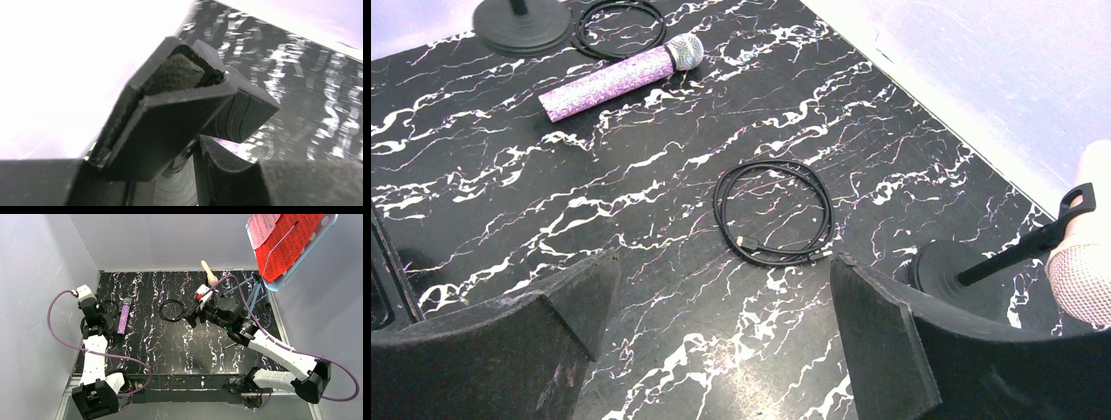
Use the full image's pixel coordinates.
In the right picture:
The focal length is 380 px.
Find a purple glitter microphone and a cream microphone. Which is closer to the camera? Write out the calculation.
Purple glitter microphone: pixel (619, 76), depth ≈ 51.1 cm
Cream microphone: pixel (1082, 280), depth ≈ 22.3 cm
Compare the depths: 22.3 < 51.1
Closer to the camera: cream microphone
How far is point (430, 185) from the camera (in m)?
0.445
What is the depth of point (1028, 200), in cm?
54.3
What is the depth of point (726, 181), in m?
0.497
